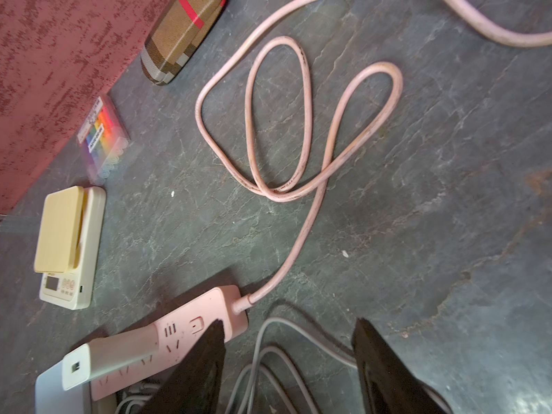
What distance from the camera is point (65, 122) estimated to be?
51.9cm

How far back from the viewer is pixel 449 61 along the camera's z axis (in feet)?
0.55

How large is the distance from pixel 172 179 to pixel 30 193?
51.8 centimetres

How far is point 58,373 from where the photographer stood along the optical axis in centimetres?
32.2

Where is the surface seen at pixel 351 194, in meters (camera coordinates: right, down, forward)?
(0.064, -0.010, 0.193)

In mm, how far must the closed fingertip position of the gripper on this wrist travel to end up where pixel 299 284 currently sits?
111

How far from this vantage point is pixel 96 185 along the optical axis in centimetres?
40.0

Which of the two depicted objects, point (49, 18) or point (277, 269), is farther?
point (49, 18)

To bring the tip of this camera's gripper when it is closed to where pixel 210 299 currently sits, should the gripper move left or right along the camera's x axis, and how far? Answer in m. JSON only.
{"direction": "left", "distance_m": 0.064}

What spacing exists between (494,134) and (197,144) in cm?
29.1

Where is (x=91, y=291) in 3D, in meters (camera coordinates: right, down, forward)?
(-0.283, 0.122, 0.373)

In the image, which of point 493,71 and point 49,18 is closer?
point 493,71

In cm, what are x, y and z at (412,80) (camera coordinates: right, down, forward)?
(10.9, -9.4, 18.0)

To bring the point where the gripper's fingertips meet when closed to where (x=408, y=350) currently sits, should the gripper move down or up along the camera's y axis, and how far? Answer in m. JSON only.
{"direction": "down", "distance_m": 0.043}

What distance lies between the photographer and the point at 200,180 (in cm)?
28.9

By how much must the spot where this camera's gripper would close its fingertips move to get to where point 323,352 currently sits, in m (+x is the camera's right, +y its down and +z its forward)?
(0.034, 0.060, 0.091)

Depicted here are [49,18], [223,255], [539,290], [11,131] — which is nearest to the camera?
[539,290]

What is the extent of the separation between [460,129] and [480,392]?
15.9 centimetres

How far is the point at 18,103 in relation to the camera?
0.45m

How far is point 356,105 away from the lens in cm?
20.0

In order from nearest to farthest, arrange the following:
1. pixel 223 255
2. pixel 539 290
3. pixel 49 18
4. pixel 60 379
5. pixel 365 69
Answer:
pixel 539 290 → pixel 365 69 → pixel 223 255 → pixel 60 379 → pixel 49 18

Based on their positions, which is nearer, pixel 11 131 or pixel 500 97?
pixel 500 97

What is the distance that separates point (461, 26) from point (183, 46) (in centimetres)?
31.1

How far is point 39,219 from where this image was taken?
1.732 ft

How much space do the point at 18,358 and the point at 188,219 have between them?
50.0 centimetres

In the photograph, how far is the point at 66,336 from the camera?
0.40 meters

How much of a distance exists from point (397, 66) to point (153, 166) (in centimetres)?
32.3
